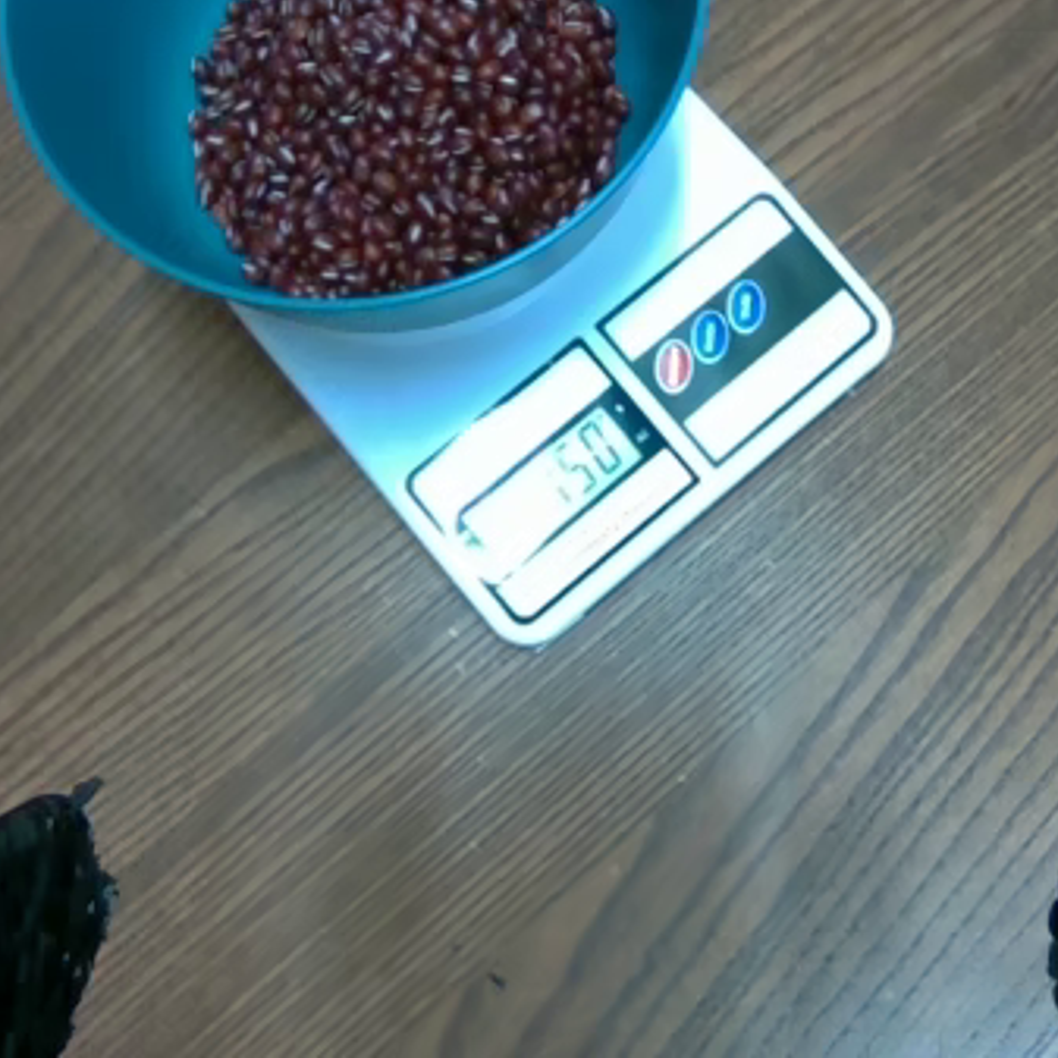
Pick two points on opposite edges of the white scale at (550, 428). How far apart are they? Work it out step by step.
Actual size ~ 15.3 cm
Edges: (377, 489), (769, 168)
Apparent size = sqrt((769 - 377)**2 + (489 - 168)**2) = 507 px
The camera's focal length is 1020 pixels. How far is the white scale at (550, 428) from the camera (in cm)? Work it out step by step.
Distance from the camera = focal length * actual size / apparent size = 1020 * 15.3 / 507 = 30.8 cm
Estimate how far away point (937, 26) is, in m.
0.344
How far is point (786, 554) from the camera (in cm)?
31.0
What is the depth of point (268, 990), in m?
0.287
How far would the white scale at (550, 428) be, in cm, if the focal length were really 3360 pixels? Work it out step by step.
Distance from the camera = focal length * actual size / apparent size = 3360 * 15.3 / 507 = 101.4 cm
